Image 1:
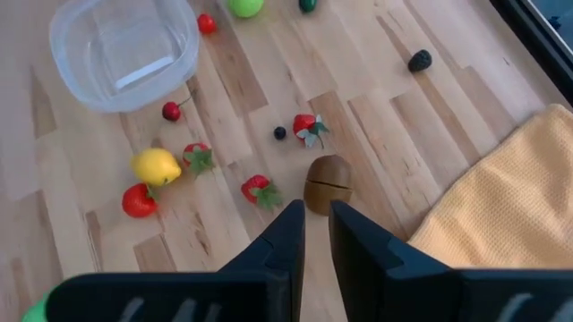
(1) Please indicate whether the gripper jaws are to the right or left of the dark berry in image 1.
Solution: left
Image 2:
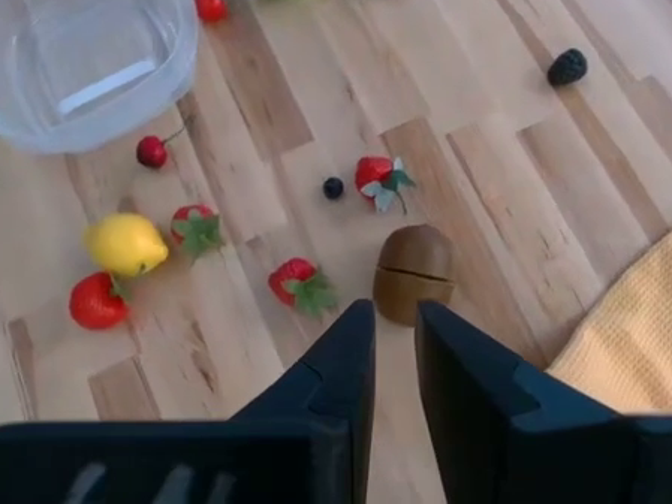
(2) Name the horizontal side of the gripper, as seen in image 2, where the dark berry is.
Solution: right
